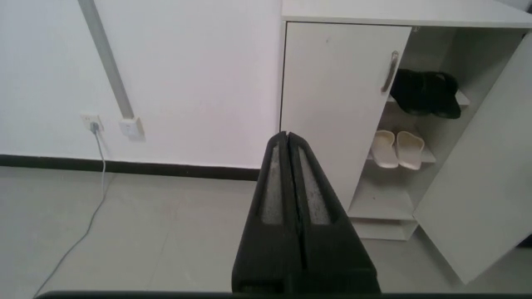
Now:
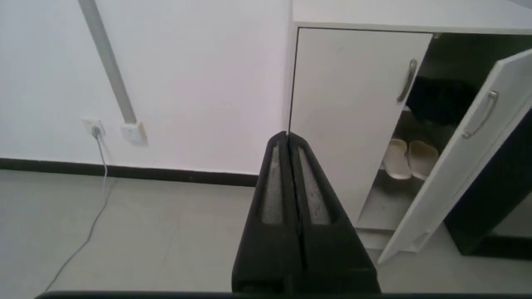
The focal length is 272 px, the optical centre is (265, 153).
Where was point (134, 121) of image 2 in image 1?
[131, 116]
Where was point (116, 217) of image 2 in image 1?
[115, 210]
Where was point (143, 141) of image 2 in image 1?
[140, 136]
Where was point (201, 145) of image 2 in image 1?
[197, 140]
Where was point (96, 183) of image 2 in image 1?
[95, 178]
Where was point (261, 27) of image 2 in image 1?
[254, 24]
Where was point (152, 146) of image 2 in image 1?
[149, 141]
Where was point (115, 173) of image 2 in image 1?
[114, 168]
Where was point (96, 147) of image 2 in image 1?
[95, 142]
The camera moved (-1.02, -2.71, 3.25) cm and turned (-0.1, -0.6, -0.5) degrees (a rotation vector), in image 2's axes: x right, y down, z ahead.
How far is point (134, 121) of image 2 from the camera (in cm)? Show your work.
Same point in image 1: (131, 116)
Lens distortion: small
With the camera's turn undone = (131, 116) rotated by (0.1, 0.6, 0.5) degrees = (135, 115)
Shift in y = 115 - 121 = -6 px, too small to triangulate
Depth by eye ≈ 98.8 cm
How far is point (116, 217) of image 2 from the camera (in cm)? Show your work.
Same point in image 1: (115, 210)
Lens distortion: small
With the camera's turn undone = (115, 210) rotated by (0.1, 0.6, 0.5) degrees = (118, 208)
Shift in y = 208 - 217 = -9 px, too small to triangulate
Depth by eye ≈ 105.4 cm
